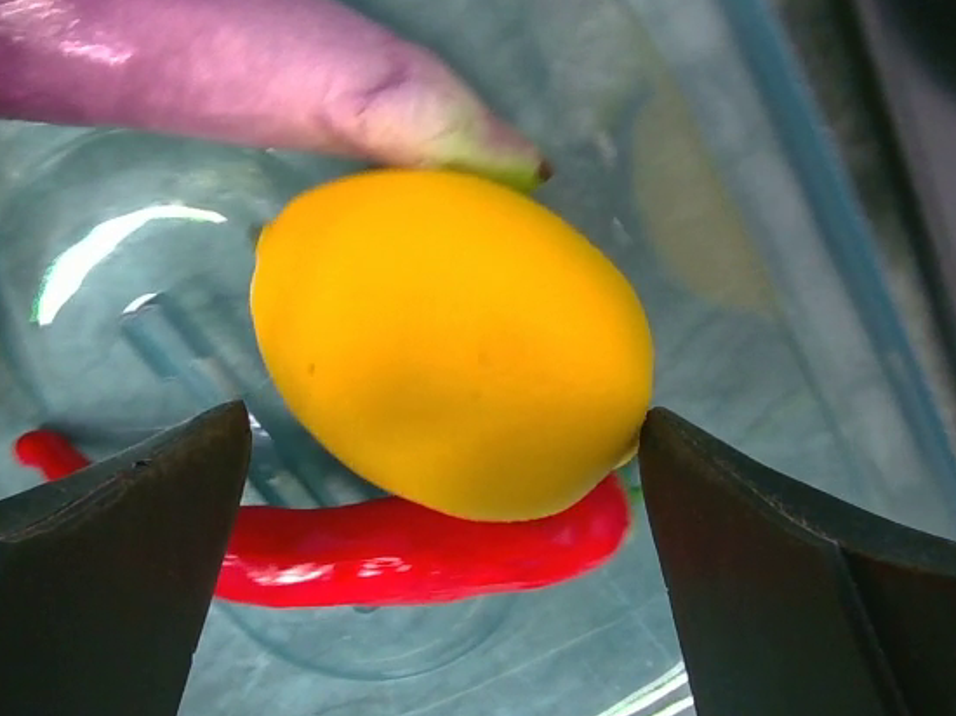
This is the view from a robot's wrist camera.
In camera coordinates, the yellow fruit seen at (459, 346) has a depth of 12.5 centimetres.
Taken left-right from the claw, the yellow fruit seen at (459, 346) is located 0.5 centimetres right.
